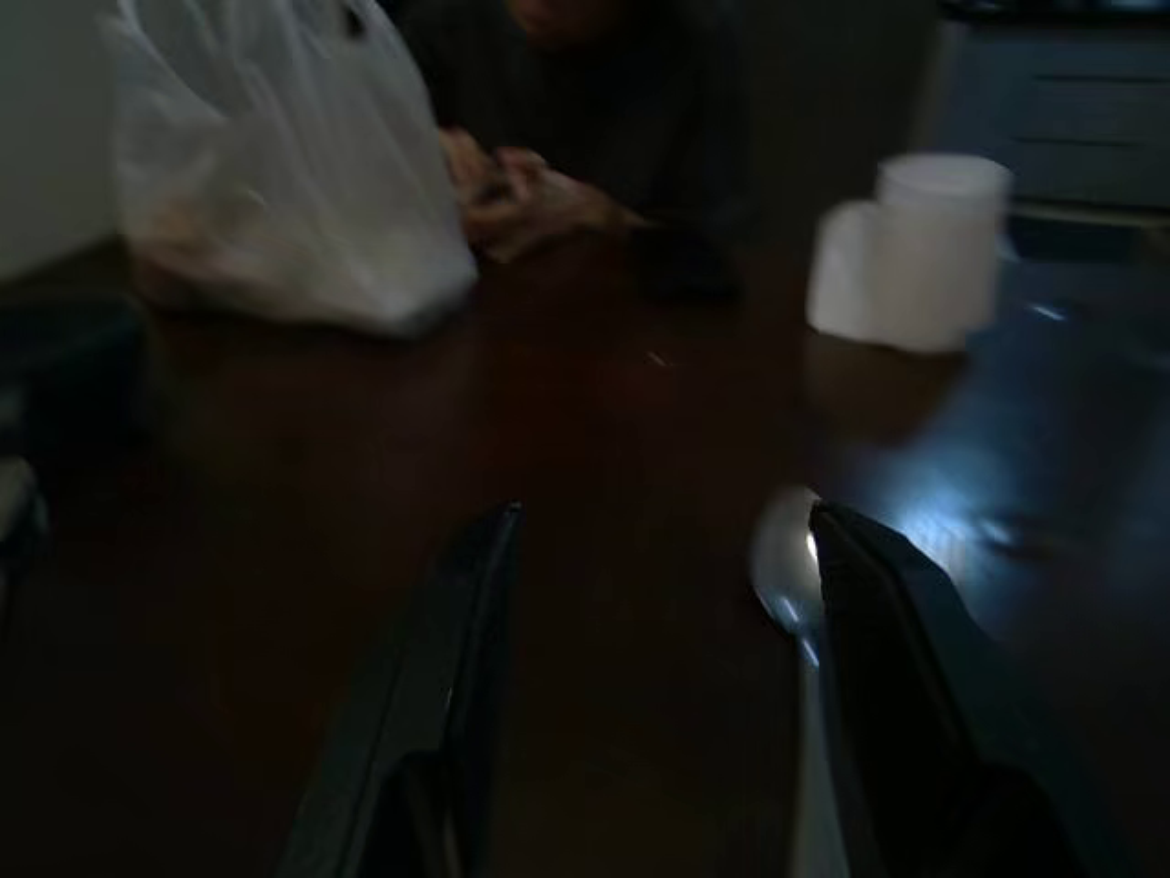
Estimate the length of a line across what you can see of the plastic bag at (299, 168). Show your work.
Real size ≈ 23.3 cm
Opposite edges: (116, 168), (446, 168)
Apparent size = 446 − 116 = 330 px
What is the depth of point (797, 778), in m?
0.226
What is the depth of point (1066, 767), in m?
0.063
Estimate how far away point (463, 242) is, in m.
0.537
